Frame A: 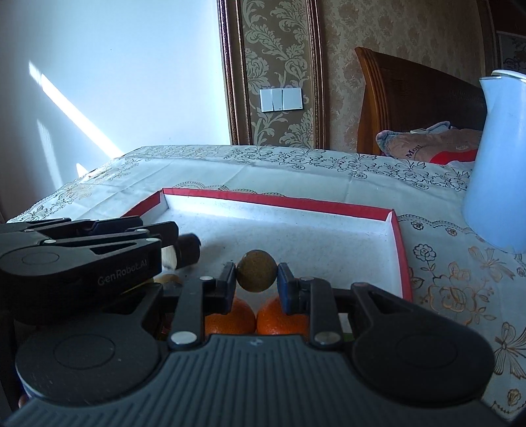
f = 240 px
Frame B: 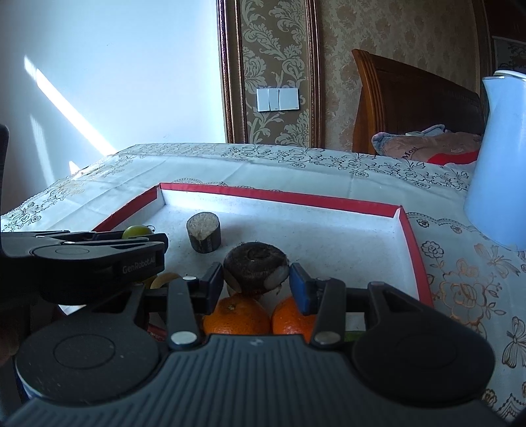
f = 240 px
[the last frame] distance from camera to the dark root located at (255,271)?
roughly 13.4 centimeters
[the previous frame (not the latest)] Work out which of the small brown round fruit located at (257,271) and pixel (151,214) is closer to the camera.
the small brown round fruit located at (257,271)
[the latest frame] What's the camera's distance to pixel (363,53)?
roughly 91.9 centimeters
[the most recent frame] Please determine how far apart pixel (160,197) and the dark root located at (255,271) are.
roughly 24.2 centimeters
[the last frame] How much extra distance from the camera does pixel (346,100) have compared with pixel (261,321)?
roughly 89.8 centimeters
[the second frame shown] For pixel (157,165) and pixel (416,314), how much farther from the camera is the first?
roughly 46.3 centimeters
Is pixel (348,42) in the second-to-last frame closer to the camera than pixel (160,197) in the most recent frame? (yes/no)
no
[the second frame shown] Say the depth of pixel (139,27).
roughly 64.9 centimeters
